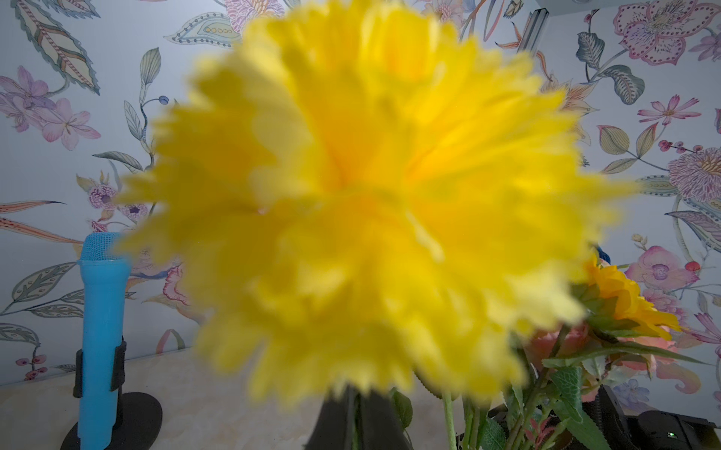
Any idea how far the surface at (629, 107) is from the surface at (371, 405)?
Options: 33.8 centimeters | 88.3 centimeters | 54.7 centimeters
88.3 centimeters

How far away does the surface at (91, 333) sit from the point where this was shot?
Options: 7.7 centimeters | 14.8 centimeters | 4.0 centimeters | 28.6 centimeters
28.6 centimeters

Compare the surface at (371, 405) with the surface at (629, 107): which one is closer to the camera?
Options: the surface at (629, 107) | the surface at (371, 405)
the surface at (371, 405)

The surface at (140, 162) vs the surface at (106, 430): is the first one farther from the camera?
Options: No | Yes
Yes

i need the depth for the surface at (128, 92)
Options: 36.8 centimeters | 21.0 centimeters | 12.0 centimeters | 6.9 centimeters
36.8 centimeters

